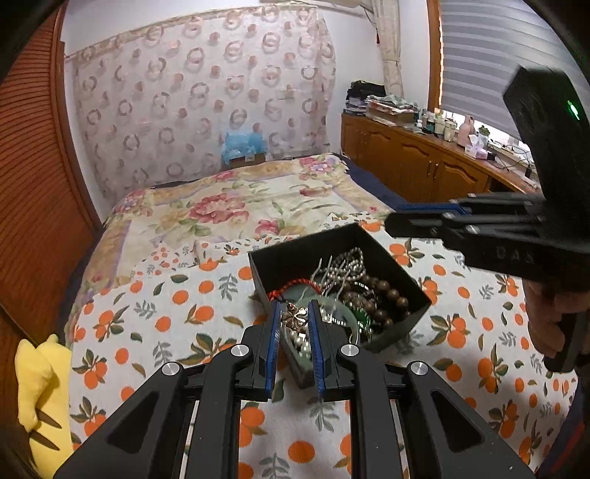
* **camera range to the black open box at (400, 328):** 17 centimeters
* **nearer to lens (the wooden cabinet at (424, 170) / the cloth at (166, 313)):** the cloth
* **depth of pixel (370, 252):** 24 centimeters
* **estimated depth of the green stone at (360, 317):** 21 centimeters
* **pixel (426, 362)-to-pixel (261, 107) depth gap:** 148 centimeters
